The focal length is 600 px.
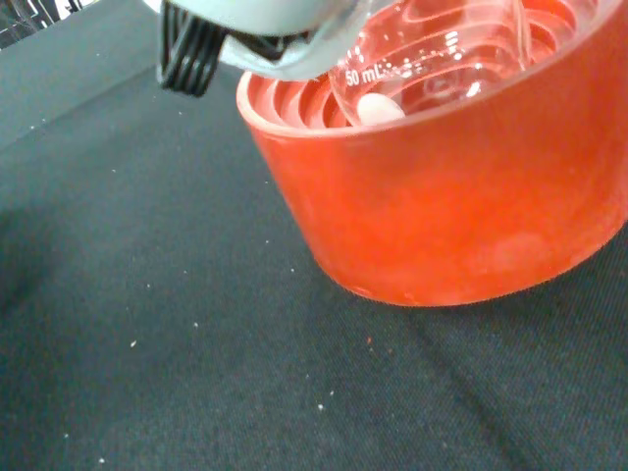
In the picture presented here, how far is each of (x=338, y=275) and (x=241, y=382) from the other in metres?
0.04

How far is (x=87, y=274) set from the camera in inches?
8.35

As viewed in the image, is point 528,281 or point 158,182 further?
point 158,182

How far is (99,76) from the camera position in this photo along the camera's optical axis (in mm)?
408

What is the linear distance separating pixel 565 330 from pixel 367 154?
2.17 inches

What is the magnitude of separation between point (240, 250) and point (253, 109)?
0.188 ft

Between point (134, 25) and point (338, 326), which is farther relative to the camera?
point (134, 25)

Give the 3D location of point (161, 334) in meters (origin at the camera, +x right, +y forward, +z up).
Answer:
(-0.044, 0.172, -0.028)

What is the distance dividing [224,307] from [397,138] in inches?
3.18

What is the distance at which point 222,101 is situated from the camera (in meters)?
0.29

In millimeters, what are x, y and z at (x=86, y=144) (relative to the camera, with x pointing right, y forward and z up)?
(-119, 313, 48)

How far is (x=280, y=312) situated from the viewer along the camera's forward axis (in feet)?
0.53

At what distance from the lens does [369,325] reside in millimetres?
146

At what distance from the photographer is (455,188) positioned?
0.12 meters

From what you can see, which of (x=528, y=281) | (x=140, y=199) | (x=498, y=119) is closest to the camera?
(x=498, y=119)

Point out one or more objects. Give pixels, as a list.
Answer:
- red ribbed ring stand (442, 215)
- round-bottom flask (442, 50)

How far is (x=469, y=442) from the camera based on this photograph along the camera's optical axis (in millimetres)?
114

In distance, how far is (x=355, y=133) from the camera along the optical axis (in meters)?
0.12
